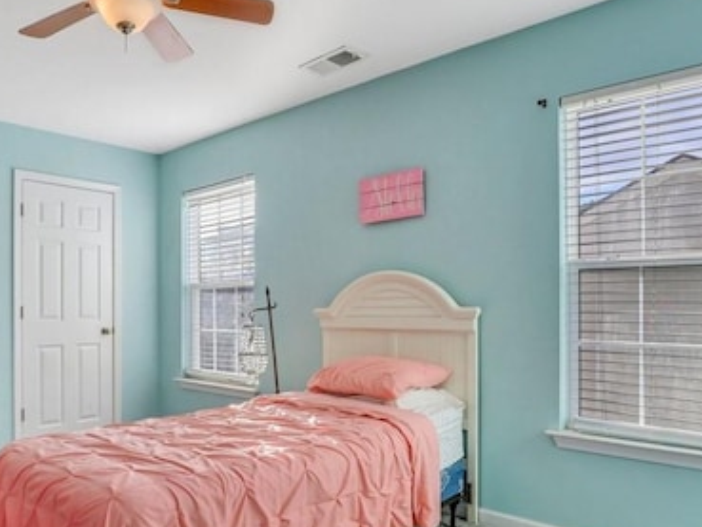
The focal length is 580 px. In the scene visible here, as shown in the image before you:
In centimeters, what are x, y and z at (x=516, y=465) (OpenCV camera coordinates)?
(85, 106, 302)

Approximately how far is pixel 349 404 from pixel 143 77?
2.32 meters

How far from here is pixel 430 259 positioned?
343 centimetres

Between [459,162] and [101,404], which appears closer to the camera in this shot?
[459,162]

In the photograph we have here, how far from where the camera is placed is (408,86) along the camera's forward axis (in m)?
3.60

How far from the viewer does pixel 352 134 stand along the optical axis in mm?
3859

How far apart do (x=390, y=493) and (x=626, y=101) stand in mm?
2091

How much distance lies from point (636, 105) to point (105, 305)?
402 cm

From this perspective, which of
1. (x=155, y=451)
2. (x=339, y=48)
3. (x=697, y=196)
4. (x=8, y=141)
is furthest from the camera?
(x=8, y=141)

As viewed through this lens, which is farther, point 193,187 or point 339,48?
point 193,187

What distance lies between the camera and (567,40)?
3.05 m

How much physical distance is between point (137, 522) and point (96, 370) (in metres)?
3.49

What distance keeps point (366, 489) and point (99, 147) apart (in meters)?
3.86

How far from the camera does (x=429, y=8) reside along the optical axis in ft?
9.52

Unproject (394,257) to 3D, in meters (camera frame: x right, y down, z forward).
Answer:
(0.25, -0.02, 3.59)

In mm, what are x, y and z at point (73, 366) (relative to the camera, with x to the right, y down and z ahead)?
(-2302, 850, 4484)

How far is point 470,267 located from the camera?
3.27 meters

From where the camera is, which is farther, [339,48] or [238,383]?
[238,383]

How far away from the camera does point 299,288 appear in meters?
4.10

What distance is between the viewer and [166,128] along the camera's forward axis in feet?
14.8

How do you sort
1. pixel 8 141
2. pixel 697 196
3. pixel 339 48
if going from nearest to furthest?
1. pixel 697 196
2. pixel 339 48
3. pixel 8 141

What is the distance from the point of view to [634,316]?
279 cm

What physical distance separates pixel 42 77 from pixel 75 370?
7.58 feet
